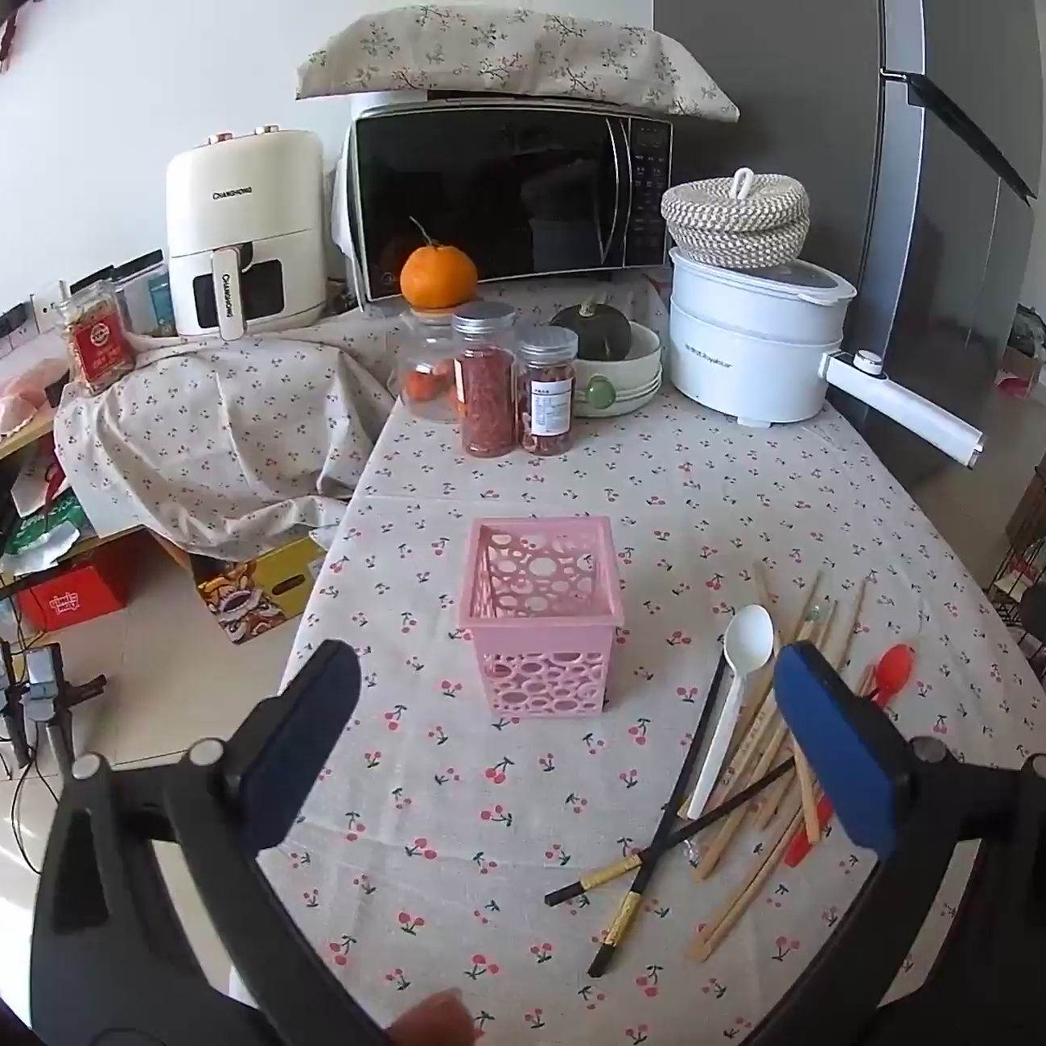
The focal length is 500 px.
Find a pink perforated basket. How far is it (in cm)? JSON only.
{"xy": [539, 597], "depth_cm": 30.4}
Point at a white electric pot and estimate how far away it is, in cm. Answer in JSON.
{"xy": [758, 354], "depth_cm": 48.7}
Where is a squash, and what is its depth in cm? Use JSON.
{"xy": [436, 277], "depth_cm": 45.4}
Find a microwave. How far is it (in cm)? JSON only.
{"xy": [539, 187], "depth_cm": 55.0}
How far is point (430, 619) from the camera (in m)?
0.336
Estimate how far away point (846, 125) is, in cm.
45.4
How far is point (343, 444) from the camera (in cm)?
61.1
